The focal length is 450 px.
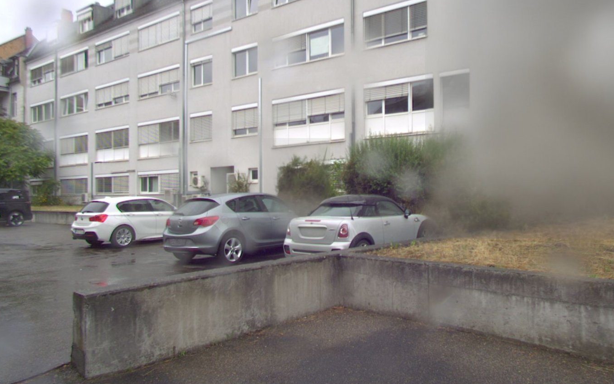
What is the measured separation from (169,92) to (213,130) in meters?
4.07

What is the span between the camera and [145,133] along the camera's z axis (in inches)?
1143

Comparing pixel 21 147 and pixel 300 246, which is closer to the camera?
pixel 300 246

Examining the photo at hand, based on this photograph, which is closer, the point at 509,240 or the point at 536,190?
the point at 509,240

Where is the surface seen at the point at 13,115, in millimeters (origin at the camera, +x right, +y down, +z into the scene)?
(-25863, -6538, 40762)

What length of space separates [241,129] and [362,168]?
1158 cm

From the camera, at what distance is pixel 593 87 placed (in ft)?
46.5

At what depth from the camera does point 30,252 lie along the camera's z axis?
12.3m

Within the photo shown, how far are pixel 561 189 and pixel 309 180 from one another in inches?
414

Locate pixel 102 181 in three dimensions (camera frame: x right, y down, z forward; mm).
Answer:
(-14255, -693, 32097)

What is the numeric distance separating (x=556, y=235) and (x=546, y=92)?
8.99 meters

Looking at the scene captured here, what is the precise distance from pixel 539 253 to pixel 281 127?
1757 cm

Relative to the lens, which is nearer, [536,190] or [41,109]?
[536,190]

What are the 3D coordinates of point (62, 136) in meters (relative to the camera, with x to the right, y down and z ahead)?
(-18.82, -4.19, 35.50)

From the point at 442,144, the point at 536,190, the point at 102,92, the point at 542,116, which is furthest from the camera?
the point at 102,92

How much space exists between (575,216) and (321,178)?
9694 millimetres

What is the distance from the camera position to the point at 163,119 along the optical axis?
27.7 meters

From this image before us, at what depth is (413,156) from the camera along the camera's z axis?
1300 cm

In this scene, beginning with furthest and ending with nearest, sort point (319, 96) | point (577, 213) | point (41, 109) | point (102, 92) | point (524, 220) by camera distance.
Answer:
1. point (41, 109)
2. point (102, 92)
3. point (319, 96)
4. point (577, 213)
5. point (524, 220)

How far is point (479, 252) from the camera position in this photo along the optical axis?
232 inches

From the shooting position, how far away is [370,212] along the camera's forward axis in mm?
8002

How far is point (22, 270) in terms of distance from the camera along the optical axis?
9.68m

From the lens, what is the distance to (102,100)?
106 feet
